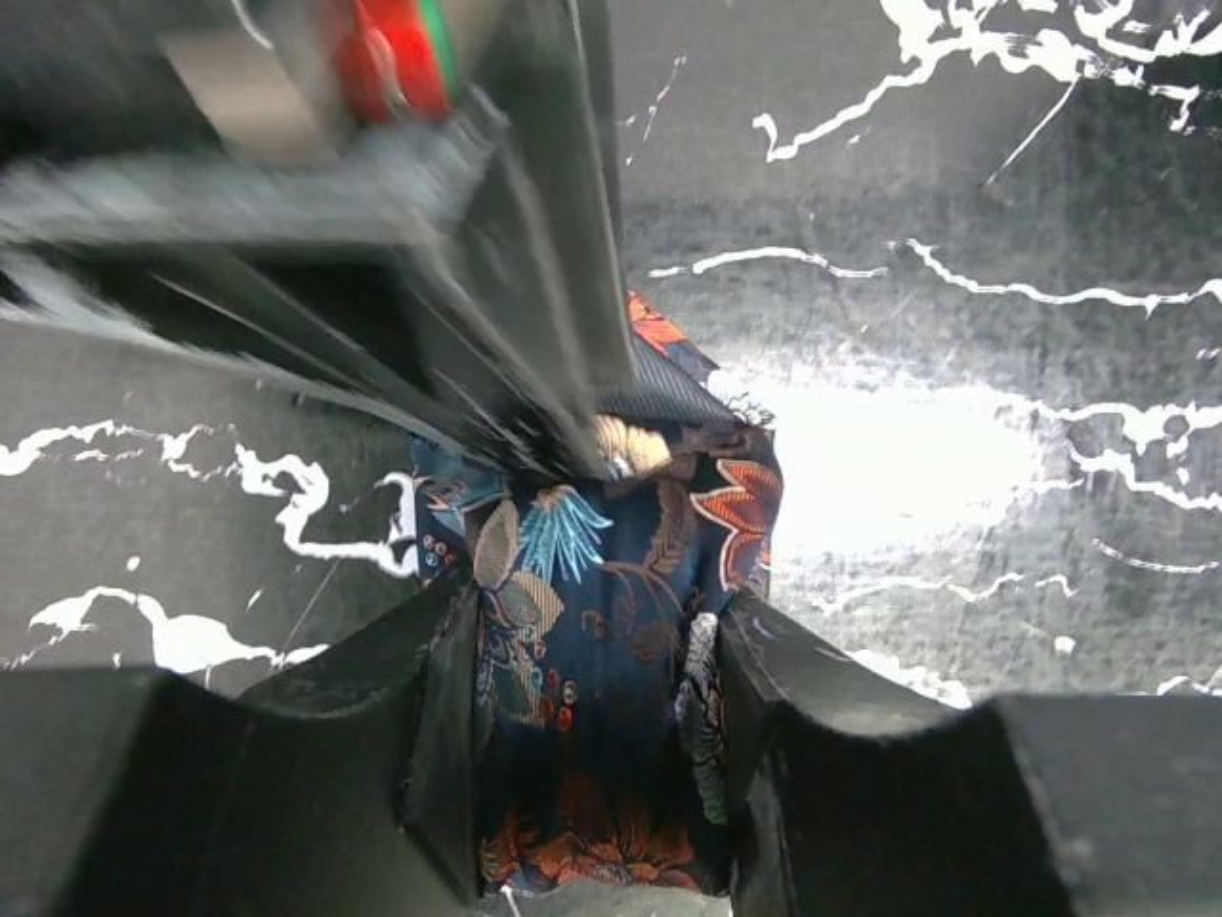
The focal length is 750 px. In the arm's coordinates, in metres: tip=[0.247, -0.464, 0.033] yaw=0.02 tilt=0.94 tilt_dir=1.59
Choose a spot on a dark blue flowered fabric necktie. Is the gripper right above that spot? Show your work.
Dark blue flowered fabric necktie: at (608, 581)
Where the gripper would land: (604, 562)
Offset right in the picture: about 0.000 m
Offset up in the picture: about -0.002 m
Picture right, in the arm's axes = (cos(yaw), sin(yaw)) = (cos(0.02), sin(0.02)) = (1.000, 0.020)
Picture up, in the arm's axes = (-sin(yaw), cos(yaw)) = (-0.020, 1.000)
Move = offset right * picture right + offset up * picture up = 0.000 * (1.000, 0.020) + (-0.002) * (-0.020, 1.000) = (0.000, -0.002) m
Target = tip + move = (0.247, -0.464) + (0.000, -0.002) = (0.247, -0.466) m
Length of the move = sqrt(0.000^2 + (-0.002)^2) = 0.002 m
Lined up (within 0.02 m)? 0.002 < 0.02, so yes
